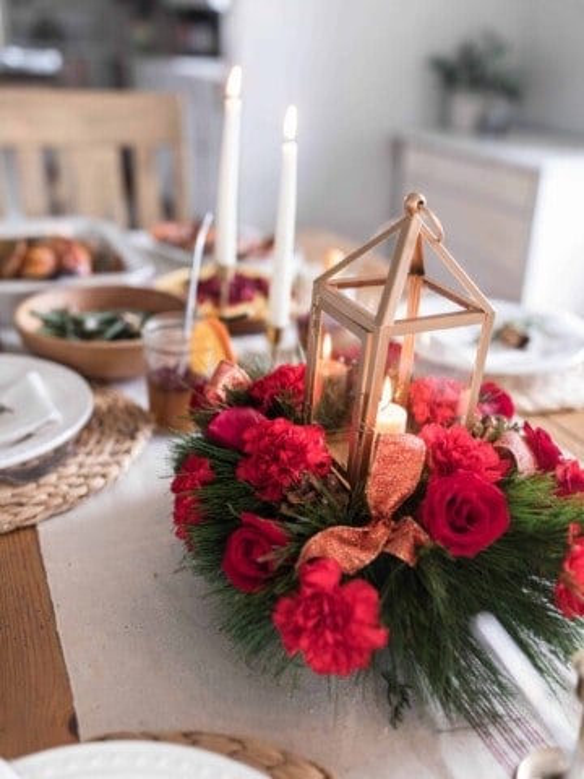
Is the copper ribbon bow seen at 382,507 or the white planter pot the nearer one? The copper ribbon bow.
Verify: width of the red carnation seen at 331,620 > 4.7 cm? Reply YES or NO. YES.
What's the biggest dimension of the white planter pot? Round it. About 16 cm.
